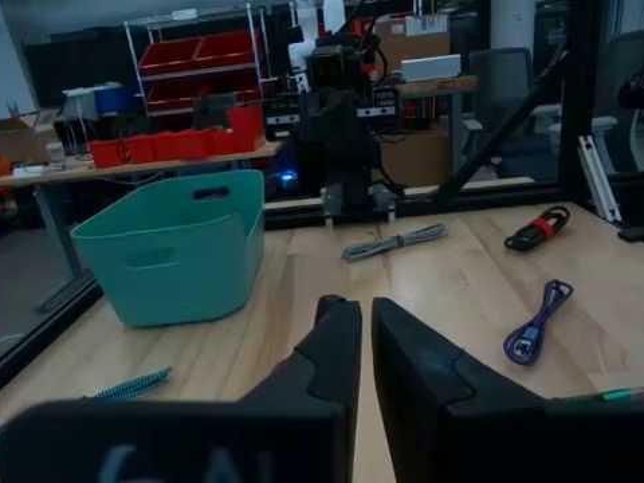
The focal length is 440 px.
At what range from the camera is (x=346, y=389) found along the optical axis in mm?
63

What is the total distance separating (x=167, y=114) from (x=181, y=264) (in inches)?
135.98

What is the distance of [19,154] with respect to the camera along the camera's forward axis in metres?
2.578

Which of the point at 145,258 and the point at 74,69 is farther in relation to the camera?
the point at 74,69

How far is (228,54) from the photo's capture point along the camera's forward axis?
3577 mm

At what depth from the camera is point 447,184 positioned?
74.7 cm

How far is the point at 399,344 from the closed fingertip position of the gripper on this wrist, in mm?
28

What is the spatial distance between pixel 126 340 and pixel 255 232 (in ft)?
0.653

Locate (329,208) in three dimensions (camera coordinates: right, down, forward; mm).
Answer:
(14, -58, 776)

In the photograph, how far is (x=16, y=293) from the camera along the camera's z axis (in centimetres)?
292.2

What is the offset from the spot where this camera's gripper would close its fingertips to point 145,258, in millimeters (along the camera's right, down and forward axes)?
(-200, -2, 356)

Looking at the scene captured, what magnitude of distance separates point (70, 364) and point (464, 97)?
2.814m

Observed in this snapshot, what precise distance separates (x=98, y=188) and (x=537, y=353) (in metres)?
3.970

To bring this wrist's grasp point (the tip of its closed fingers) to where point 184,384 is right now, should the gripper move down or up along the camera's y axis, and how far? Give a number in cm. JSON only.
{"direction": "down", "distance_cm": 11.5}

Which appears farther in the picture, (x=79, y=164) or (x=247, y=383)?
(x=79, y=164)

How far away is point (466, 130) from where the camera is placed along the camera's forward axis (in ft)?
8.310

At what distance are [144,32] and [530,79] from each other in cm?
354.6

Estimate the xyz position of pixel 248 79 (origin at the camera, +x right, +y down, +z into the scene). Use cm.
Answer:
(-59.8, -132.6, 358.3)

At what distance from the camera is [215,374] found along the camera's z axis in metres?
0.418

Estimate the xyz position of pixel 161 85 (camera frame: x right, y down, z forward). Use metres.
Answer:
(-1.351, -1.318, 3.694)

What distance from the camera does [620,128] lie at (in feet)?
6.515

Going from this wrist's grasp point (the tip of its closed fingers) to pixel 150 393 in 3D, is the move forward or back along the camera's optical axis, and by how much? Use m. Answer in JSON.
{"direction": "forward", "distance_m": 0.294}

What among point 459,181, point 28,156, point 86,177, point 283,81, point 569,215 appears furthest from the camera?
point 283,81

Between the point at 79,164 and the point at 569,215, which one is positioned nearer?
the point at 569,215

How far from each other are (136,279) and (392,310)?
442mm

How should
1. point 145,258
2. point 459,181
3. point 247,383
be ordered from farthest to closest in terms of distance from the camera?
point 459,181 > point 145,258 > point 247,383

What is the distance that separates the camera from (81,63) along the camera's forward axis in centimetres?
445.5
